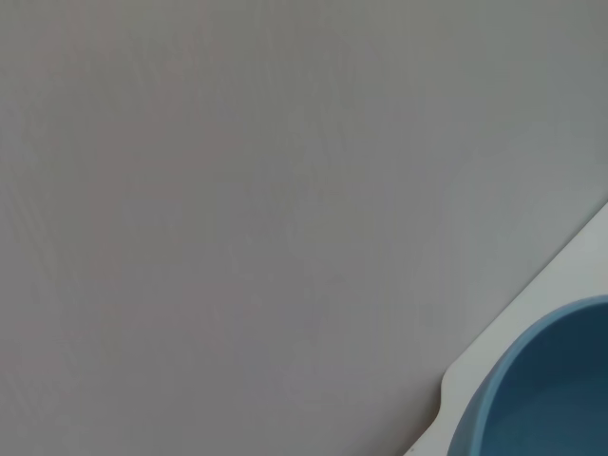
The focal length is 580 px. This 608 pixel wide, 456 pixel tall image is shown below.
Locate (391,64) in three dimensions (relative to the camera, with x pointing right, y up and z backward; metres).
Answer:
(0.063, 0.111, -0.388)

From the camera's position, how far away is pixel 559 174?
581 millimetres

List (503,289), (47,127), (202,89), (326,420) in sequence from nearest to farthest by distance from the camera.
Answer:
1. (47,127)
2. (202,89)
3. (326,420)
4. (503,289)

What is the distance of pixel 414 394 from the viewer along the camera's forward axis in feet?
1.540

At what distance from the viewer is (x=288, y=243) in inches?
13.98

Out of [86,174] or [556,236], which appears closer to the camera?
[86,174]

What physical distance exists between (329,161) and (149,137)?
12.4cm

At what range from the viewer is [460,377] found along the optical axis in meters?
0.482

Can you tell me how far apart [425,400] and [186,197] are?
0.944 feet

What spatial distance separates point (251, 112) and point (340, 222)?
0.103 meters

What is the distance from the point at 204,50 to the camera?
0.293 metres

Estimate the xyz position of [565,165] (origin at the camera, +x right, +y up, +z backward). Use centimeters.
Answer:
(26.9, 6.5, -58.8)

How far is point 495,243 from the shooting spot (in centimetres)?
52.0

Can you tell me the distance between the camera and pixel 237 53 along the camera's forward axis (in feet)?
1.004

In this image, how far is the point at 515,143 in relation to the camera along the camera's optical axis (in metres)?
0.516

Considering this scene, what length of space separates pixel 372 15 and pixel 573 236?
1.262 ft

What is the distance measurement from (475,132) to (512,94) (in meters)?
0.061

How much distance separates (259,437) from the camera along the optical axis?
36.5 centimetres

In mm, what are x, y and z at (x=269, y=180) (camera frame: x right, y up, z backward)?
(-17, 29, -336)

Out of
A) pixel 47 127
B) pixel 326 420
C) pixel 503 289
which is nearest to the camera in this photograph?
pixel 47 127

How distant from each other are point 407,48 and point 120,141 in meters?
0.216

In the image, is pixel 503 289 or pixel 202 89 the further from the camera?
pixel 503 289

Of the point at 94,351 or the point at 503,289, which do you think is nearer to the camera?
the point at 94,351
